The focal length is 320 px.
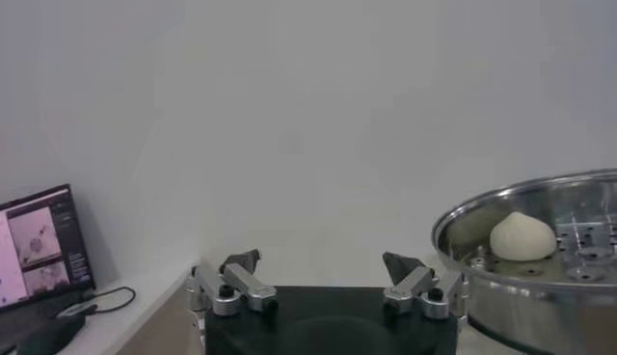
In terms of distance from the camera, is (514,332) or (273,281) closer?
(514,332)

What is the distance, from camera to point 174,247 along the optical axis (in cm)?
75.0

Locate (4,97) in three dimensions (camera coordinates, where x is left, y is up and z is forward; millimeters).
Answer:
(726, 192, 747)

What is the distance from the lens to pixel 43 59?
0.728 meters

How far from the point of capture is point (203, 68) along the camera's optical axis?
0.694 m

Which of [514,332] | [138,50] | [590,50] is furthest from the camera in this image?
[138,50]

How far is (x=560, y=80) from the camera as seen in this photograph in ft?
2.030

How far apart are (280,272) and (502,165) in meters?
0.538

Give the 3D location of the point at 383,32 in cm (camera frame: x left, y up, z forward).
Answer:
(-14.9, 29.8, 64.3)

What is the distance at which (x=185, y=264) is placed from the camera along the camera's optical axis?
718mm

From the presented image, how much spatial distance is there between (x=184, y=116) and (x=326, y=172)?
0.343 metres

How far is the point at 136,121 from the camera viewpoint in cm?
72.5

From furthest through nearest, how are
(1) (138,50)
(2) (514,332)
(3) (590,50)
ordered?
(1) (138,50), (3) (590,50), (2) (514,332)

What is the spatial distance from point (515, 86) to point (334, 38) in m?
0.378

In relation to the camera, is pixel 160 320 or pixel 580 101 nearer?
pixel 580 101

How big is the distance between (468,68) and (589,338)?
1.764 ft

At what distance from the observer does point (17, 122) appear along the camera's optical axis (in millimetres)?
750

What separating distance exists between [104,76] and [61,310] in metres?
0.525

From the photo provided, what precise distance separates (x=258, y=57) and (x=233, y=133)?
0.173 metres

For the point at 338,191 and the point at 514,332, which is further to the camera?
the point at 338,191

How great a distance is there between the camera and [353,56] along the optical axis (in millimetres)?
657

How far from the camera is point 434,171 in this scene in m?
0.675

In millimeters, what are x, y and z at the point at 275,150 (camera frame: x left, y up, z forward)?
(77, 64, 703)
